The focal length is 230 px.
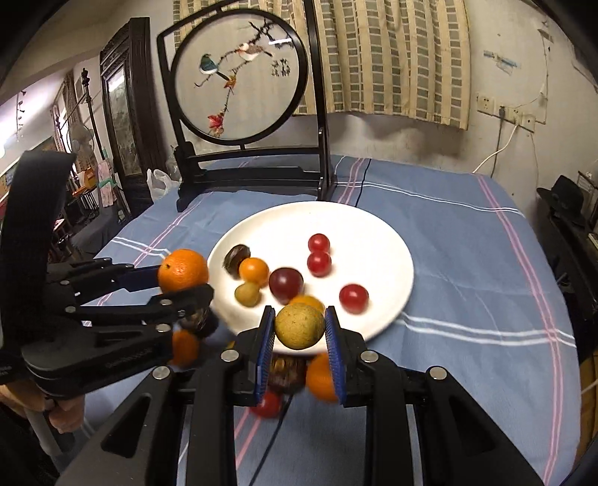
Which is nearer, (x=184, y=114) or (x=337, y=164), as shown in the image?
(x=184, y=114)

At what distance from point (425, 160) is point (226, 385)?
3.759ft

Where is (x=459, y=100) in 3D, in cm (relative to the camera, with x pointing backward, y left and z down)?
(-56.3, -59.9, -58.0)

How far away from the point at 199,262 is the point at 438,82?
0.975 m

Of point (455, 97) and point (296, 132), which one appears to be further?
point (296, 132)

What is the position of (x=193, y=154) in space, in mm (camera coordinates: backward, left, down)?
(-496, 268, -250)

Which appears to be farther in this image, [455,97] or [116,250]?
[455,97]

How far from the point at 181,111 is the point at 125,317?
48.4cm

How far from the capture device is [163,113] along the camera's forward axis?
3.903ft

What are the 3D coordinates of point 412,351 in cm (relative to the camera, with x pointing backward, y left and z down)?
(-19.9, -11.3, 9.9)

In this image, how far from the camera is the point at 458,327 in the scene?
0.207 metres

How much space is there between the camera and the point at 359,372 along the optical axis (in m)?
0.071

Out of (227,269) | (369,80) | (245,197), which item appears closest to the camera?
(227,269)

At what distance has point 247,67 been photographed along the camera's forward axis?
0.310 m

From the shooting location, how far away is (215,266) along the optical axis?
28.4 cm

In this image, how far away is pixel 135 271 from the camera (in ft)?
0.476

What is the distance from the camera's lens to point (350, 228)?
344mm

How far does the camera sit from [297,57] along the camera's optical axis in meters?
0.282

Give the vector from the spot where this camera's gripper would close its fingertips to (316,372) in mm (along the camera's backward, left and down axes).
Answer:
(-39, -12, 59)

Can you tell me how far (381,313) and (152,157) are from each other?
167.3 cm

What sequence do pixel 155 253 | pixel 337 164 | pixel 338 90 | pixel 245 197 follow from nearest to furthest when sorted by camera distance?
1. pixel 155 253
2. pixel 245 197
3. pixel 337 164
4. pixel 338 90

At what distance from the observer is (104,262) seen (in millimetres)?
137

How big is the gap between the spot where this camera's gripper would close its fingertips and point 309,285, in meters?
0.152

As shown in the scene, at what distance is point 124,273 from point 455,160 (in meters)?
1.189

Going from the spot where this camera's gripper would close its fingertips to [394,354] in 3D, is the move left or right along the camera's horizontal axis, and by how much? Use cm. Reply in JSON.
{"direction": "right", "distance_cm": 9.2}

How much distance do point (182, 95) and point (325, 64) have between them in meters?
0.637

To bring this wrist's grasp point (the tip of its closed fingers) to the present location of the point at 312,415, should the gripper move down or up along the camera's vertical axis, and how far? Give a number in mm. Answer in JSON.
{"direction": "down", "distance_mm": 106}
